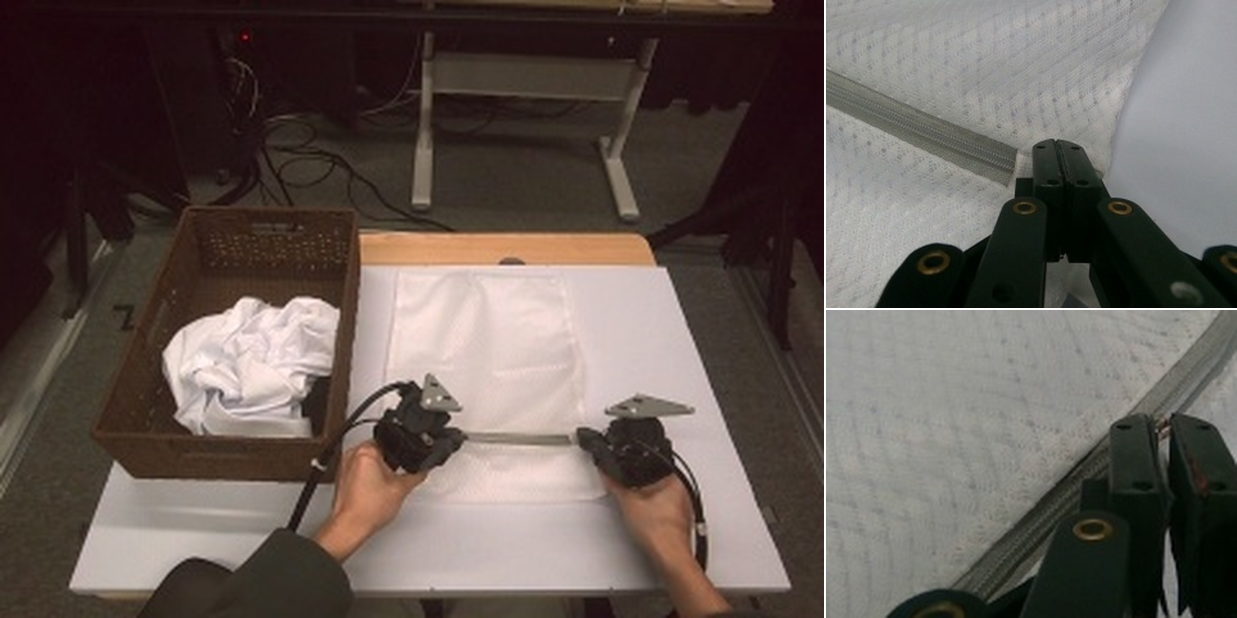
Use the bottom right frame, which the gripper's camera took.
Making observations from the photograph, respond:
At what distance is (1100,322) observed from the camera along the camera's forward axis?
155mm

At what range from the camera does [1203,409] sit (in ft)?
0.49

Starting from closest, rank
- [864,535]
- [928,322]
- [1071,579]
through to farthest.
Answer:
[1071,579] < [864,535] < [928,322]

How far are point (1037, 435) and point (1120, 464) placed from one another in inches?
2.05

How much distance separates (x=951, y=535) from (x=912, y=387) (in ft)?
0.16

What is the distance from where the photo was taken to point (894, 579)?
0.391 feet

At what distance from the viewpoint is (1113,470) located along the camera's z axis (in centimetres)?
8.4

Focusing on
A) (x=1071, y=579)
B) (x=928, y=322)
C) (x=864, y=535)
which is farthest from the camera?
(x=928, y=322)

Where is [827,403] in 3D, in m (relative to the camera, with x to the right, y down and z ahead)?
(-0.060, -0.019, 0.154)

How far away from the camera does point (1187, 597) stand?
3.22 inches

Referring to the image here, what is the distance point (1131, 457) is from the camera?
0.09 meters

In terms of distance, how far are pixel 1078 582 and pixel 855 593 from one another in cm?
7.3

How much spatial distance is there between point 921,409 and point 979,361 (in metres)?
0.02

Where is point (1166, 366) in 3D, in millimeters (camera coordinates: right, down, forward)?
(45, -33, 151)

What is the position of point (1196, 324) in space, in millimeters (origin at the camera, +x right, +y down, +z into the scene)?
(58, -50, 158)

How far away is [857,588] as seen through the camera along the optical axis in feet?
0.39

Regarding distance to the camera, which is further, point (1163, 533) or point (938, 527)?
point (938, 527)

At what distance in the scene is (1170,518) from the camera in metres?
0.09

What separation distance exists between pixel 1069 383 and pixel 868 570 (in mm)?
73

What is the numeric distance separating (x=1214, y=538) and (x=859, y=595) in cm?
8.2

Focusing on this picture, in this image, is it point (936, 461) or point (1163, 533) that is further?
point (936, 461)

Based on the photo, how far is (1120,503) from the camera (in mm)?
77

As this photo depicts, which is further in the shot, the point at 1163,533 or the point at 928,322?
the point at 928,322
